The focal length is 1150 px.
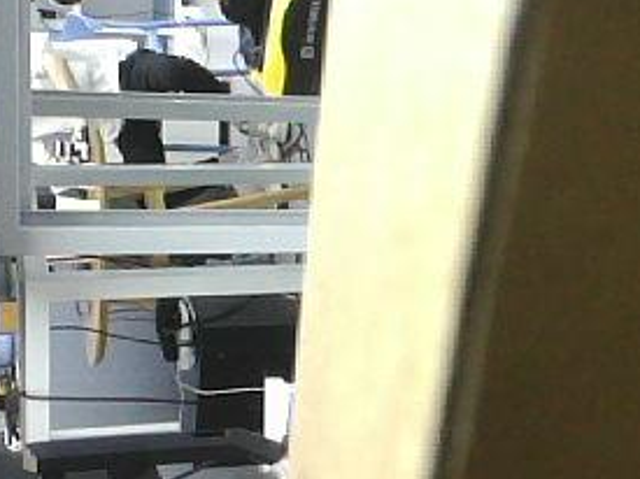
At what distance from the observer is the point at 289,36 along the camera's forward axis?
259.5 centimetres

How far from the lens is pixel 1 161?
1968 mm

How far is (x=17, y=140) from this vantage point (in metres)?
1.96

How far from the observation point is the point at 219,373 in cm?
240.1
